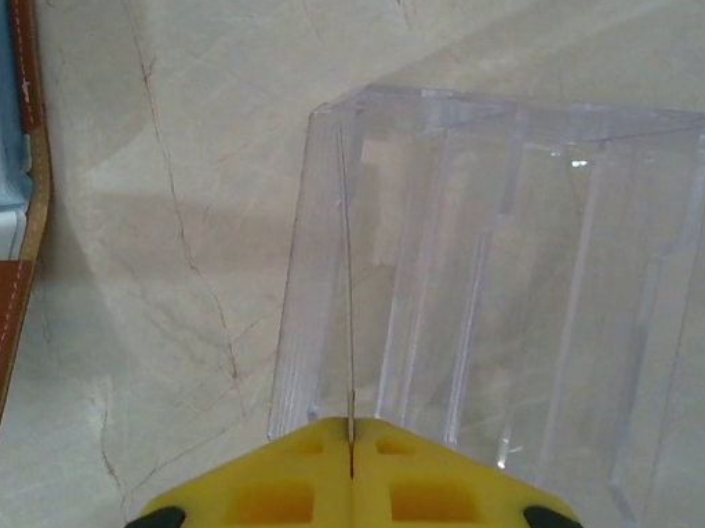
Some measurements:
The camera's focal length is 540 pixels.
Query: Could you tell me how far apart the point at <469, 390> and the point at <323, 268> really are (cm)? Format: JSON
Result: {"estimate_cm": 5.7}
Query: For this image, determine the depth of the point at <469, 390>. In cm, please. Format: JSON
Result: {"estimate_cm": 16.3}
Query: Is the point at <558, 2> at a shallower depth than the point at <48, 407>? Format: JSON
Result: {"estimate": true}
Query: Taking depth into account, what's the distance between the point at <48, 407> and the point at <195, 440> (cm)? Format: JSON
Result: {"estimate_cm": 5.1}
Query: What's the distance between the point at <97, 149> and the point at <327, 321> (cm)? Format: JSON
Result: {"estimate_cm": 9.0}
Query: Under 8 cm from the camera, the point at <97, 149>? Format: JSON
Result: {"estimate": false}
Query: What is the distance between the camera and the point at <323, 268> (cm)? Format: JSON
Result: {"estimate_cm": 16.5}
